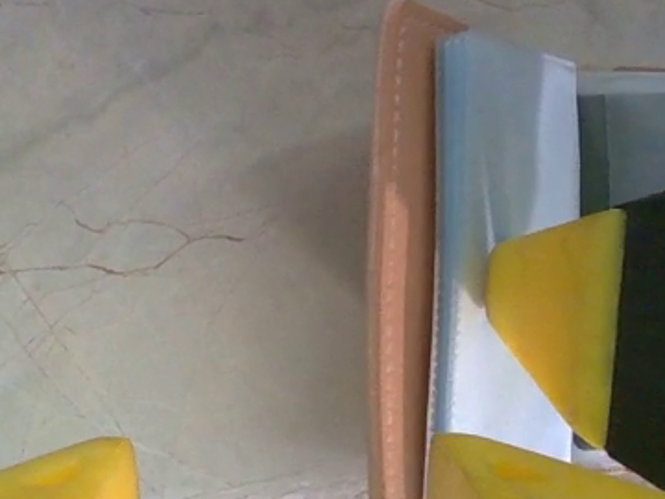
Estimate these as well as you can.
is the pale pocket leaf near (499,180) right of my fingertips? yes
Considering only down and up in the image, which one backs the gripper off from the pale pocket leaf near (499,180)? down
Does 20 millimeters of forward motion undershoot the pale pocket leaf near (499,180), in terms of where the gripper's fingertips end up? yes
